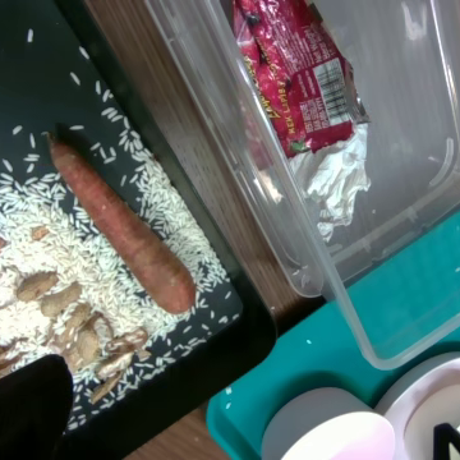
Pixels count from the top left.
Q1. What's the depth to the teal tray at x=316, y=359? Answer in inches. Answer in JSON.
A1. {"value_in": 14.0}

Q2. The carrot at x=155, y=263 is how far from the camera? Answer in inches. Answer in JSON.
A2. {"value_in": 9.6}

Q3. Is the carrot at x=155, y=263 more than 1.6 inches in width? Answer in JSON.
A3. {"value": false}

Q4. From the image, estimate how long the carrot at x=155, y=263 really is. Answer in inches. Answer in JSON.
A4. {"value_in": 4.9}

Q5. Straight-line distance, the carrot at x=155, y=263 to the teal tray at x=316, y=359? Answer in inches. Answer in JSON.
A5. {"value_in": 7.0}

